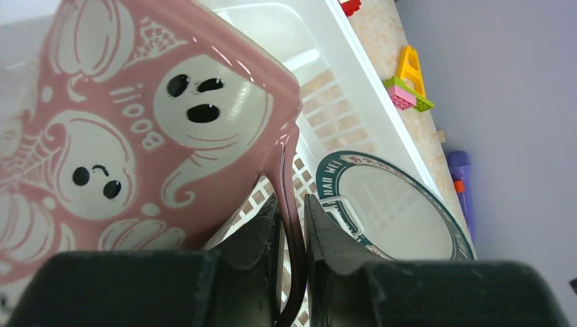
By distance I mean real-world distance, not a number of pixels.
Prompt: How much is the distance from point (441, 118) to point (478, 189)?
Response: 19 cm

Prompt: Of point (197, 51) and point (441, 118), which lies nearer to the camera?
Response: point (197, 51)

Prompt: How far off is point (478, 189) from whoever took this picture?
Response: 68 cm

Prompt: How far would I have to move to get from point (140, 48) to point (407, 212) in a straight line?
Response: 25 cm

Prompt: Say whether point (140, 48) is located less than 3 cm from the camera that shot this.
Response: no

Prompt: Find out if point (407, 212) is farther than 20 cm from the camera
Response: yes

Prompt: What is the distance between the camera and point (282, 38)?
Response: 32 cm

Prompt: What is the distance between the camera and point (273, 205)?
Response: 12 cm

